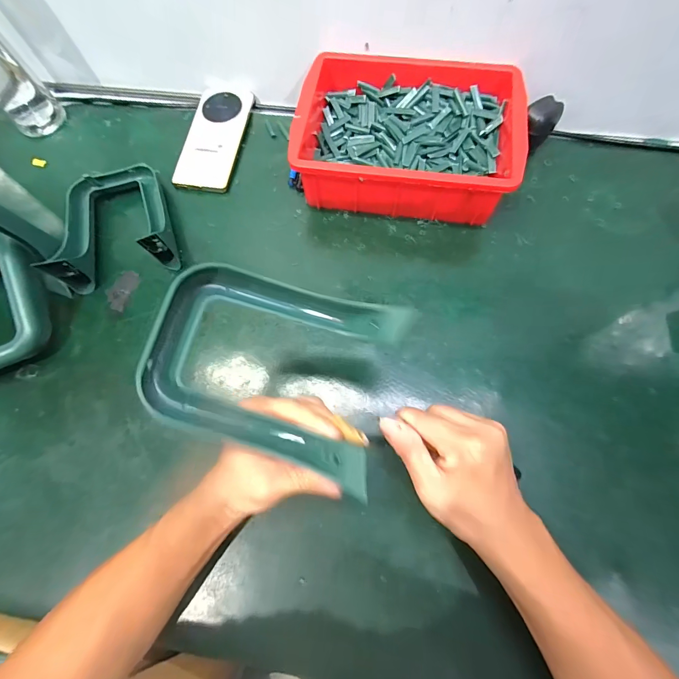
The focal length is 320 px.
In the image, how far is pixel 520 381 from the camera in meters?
0.330

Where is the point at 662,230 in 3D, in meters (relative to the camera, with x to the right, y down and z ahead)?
(0.375, -0.126, 0.375)

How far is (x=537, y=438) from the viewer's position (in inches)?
12.38

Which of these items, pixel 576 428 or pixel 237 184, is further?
pixel 237 184

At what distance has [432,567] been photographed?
284mm

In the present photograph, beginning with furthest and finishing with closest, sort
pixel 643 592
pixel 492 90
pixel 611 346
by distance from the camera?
1. pixel 492 90
2. pixel 611 346
3. pixel 643 592

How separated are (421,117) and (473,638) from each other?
1.772ft

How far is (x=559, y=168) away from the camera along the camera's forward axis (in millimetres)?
417

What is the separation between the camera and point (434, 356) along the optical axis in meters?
0.344

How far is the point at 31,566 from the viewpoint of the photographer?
11.90 inches

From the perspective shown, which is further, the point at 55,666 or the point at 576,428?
the point at 576,428

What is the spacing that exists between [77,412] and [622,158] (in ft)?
2.337

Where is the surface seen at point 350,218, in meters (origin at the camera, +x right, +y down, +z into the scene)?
(0.014, -0.151, 0.403)

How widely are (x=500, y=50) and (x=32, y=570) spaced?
94.5cm

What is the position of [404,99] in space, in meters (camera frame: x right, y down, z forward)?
(0.080, -0.298, 0.401)

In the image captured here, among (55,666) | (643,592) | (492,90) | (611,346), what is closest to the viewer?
(55,666)

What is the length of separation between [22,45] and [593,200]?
79.4 cm

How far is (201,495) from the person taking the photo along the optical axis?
0.820 feet

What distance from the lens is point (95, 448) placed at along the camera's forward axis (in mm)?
332

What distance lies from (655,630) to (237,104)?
0.713 m

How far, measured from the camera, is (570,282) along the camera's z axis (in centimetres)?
36.9

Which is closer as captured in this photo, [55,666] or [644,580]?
[55,666]

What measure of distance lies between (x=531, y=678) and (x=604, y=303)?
351 mm
